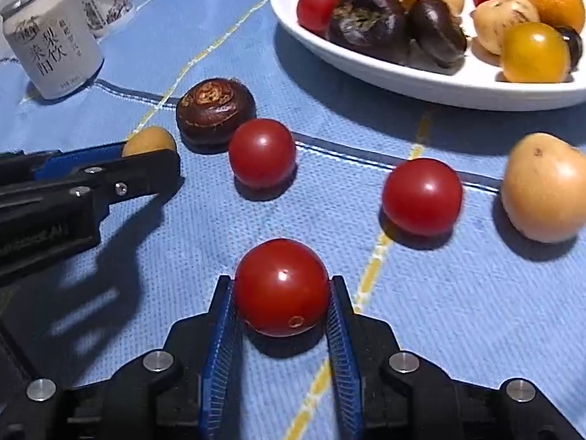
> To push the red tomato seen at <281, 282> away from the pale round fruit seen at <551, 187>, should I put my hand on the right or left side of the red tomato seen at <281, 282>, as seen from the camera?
right
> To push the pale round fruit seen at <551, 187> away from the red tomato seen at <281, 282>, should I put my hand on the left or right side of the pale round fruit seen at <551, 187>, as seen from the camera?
left
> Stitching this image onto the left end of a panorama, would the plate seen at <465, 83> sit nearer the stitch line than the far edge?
yes
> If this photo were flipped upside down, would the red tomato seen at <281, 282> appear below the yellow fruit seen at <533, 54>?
no
